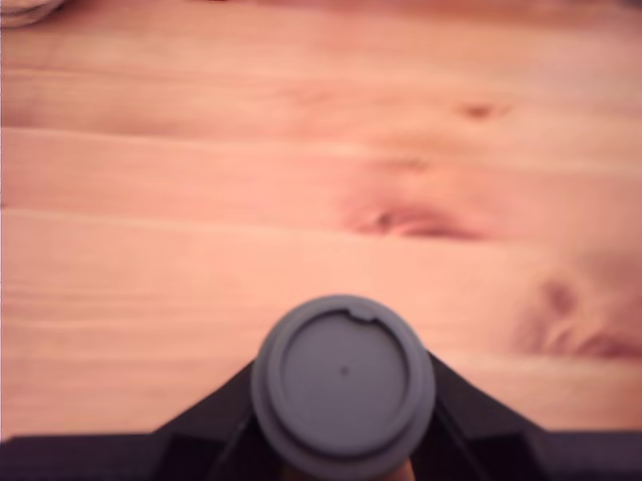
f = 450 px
How far is the spot at pixel column 472, row 459 from where the picture was taken (m)? Digits only.
Answer:
0.074
From this vantage point, how far off is the spot at pixel column 436, row 375 (m)? Digits only.
Answer:
0.099
What depth would a depth sensor at the camera report for the spot at pixel column 438, row 449 (m)? Digits only.
Answer:
0.092
